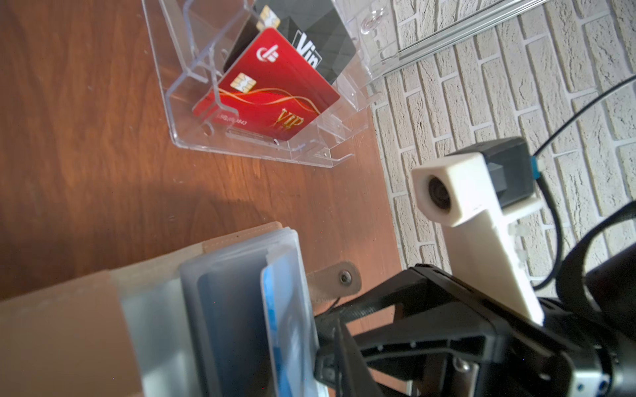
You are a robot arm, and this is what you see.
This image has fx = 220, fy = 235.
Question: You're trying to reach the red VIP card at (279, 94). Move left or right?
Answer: Left.

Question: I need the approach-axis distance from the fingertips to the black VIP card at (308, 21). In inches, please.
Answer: 2.7 in.

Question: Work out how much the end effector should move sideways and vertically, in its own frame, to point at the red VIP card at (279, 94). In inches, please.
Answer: Left: 0.7 in; up: 3.3 in.

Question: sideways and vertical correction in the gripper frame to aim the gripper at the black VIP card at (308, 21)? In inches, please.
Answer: Left: 0.1 in; up: 4.5 in.

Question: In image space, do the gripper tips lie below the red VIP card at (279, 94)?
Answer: Yes.

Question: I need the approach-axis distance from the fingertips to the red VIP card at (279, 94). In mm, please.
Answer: 73 mm.

